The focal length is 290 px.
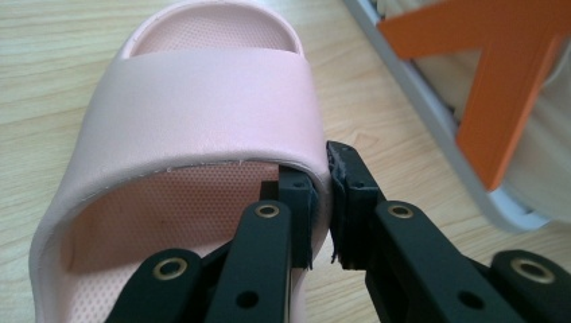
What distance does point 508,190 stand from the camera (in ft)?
0.601

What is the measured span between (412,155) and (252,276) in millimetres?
170

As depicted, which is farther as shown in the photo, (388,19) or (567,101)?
(388,19)

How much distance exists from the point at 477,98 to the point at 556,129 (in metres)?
0.041

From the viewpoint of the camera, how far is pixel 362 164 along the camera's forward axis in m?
0.092

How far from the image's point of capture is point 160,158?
0.237ft

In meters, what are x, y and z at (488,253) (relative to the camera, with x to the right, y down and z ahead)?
(0.124, 0.056, 0.175)

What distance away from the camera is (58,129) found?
0.148m

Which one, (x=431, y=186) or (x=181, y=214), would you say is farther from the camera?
(x=431, y=186)

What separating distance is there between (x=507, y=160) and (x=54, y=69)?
0.263m

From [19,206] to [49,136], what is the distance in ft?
0.119

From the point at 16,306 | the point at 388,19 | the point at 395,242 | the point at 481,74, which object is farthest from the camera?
the point at 388,19

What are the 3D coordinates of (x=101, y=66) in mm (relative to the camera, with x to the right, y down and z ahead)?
(-106, -55, 169)

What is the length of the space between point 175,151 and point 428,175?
16.9 centimetres

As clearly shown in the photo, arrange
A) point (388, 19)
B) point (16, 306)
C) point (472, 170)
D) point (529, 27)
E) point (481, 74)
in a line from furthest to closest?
point (388, 19) > point (472, 170) > point (481, 74) > point (529, 27) > point (16, 306)

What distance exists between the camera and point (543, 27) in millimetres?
135

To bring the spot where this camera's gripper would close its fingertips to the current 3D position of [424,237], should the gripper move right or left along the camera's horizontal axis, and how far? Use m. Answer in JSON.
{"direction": "right", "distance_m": 0.020}

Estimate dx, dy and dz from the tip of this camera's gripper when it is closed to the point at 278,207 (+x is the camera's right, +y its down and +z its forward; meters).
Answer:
(-0.012, 0.005, -0.038)

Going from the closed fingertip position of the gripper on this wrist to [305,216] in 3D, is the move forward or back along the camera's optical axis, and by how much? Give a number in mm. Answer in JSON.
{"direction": "back", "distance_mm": 33}

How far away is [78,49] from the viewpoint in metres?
0.170

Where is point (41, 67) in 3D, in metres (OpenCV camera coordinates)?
(-0.134, -0.051, 0.160)

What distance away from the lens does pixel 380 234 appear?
2.77 inches

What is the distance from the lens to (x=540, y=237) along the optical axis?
0.189 m

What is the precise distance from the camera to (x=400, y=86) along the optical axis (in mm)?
217

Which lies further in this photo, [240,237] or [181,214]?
[181,214]

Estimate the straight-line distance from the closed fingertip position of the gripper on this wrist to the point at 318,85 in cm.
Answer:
10.7
